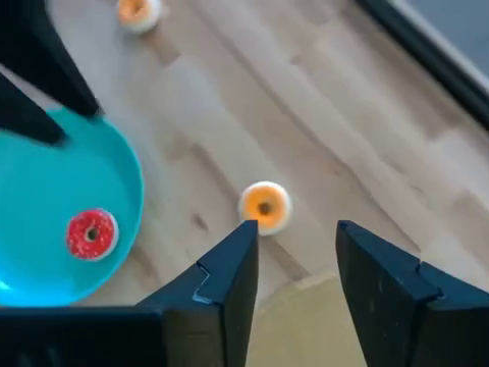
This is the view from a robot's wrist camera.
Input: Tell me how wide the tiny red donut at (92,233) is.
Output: 2.0 inches
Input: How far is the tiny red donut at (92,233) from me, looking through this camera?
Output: 12.6 inches
